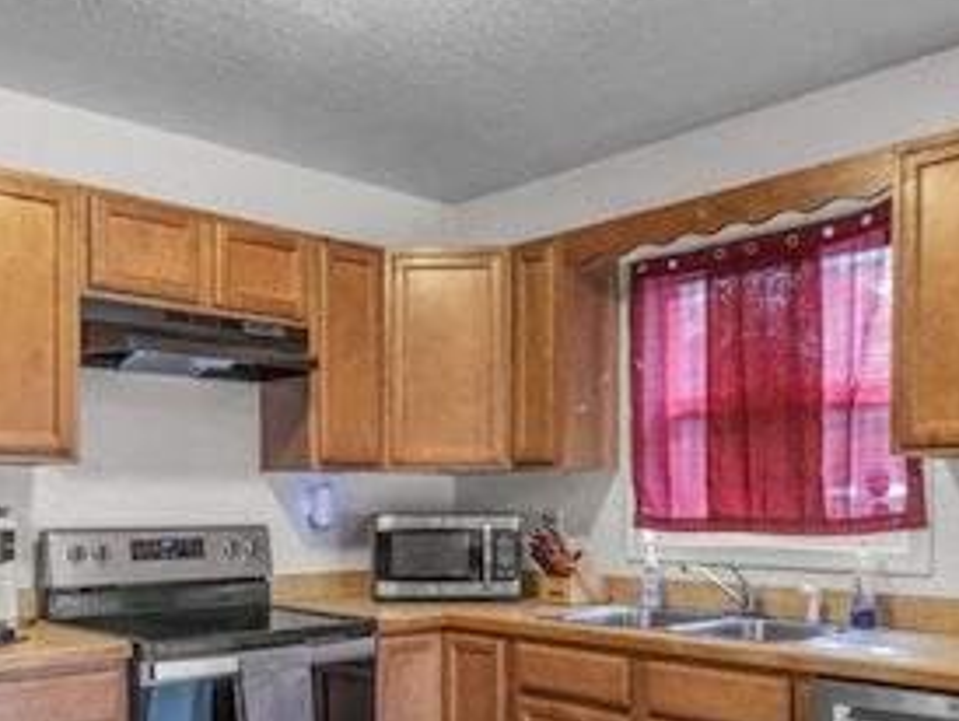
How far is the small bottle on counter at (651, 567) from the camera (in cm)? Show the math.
Endpoints: (650, 532), (650, 612)
Actual size ~ 28.0 cm
Size in the image = 612 - 532 = 80 px
Focal length ~ 1040 px
Distance = focal length * actual size / size in the image = 1040 * 28.0 / 80 = 364.0 cm
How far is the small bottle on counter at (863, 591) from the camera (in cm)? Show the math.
Endpoints: (863, 555), (863, 630)
Actual size ~ 22.2 cm
Size in the image = 630 - 555 = 75 px
Distance = focal length * actual size / size in the image = 1040 * 22.2 / 75 = 307.8 cm
